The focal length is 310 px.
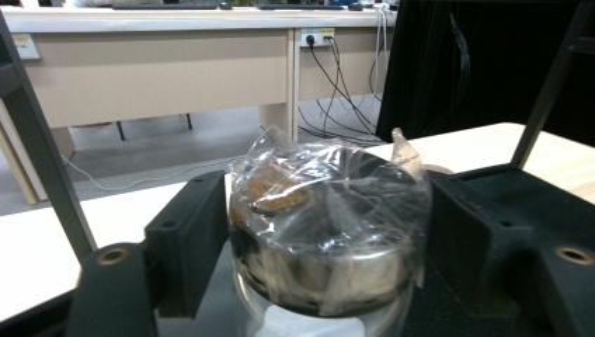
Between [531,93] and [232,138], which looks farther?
[232,138]

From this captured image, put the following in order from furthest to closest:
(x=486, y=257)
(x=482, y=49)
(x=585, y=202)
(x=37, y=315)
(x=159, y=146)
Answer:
(x=159, y=146), (x=482, y=49), (x=585, y=202), (x=37, y=315), (x=486, y=257)

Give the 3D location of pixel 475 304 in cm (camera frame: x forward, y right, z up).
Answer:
(7.0, 4.1, -3.1)

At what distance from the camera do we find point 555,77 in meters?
0.27

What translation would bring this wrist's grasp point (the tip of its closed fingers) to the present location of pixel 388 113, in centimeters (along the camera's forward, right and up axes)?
(126.4, 40.0, 25.9)

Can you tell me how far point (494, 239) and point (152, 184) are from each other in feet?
5.25

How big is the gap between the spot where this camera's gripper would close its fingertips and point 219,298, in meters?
0.11

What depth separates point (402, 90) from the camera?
133.6 cm

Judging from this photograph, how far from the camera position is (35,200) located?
50.72 inches

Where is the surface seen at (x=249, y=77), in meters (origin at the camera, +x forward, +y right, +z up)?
(1.439, -0.228, 0.429)

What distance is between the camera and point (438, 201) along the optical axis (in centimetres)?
8.5

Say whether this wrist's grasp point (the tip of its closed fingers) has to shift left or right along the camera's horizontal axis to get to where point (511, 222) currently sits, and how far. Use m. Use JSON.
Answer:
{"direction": "right", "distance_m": 0.037}

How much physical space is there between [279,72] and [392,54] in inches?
20.54

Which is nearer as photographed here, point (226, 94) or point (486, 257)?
point (486, 257)

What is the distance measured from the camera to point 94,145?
1.83 metres

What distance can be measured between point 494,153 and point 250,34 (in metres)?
1.22

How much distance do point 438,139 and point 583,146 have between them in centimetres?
18.5

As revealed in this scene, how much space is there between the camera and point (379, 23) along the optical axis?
149.5 cm

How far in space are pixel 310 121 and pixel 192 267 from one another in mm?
2004

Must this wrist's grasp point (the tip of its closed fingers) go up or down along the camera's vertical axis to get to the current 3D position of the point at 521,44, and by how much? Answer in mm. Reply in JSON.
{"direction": "up", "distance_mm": 428}

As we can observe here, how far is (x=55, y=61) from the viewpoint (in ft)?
3.76

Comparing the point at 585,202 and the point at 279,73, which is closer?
the point at 585,202

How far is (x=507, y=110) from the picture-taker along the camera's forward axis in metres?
1.11

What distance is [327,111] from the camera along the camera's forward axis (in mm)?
2048

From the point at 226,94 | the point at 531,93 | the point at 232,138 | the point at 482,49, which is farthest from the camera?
the point at 232,138

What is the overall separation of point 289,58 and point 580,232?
1364mm

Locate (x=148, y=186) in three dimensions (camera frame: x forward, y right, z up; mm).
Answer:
(1458, -717, -83)
